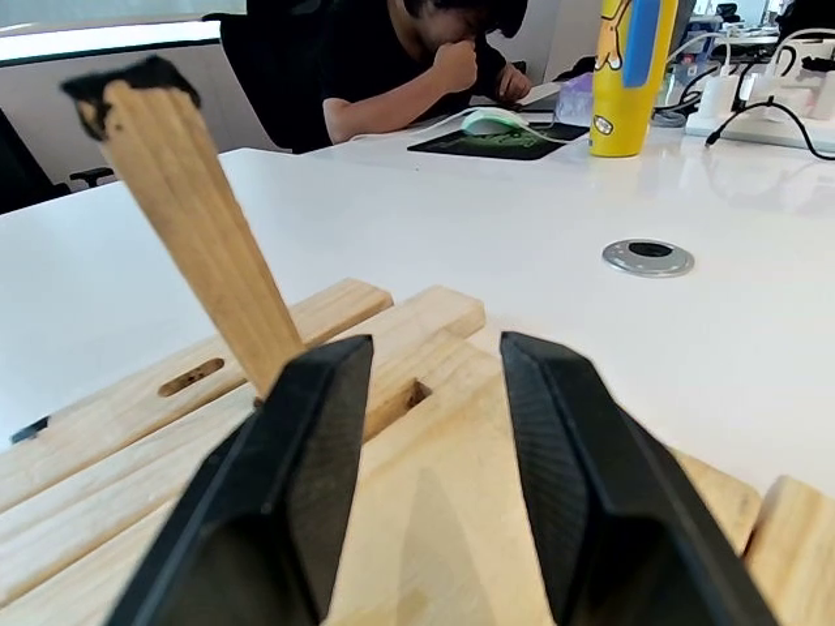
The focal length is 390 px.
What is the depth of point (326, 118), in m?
0.852
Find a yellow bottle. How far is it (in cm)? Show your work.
Position in the image: (636, 29)
Endpoints: (595, 73), (660, 81)
Apparent span = sqrt((660 - 595)**2 + (81 - 73)**2) = 65 px
True span ~ 7.5 cm
Depth = focal length * true span / apparent span = 390 * 7.5 / 65 = 45.0 cm
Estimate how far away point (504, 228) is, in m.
0.353
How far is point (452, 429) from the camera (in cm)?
14.2
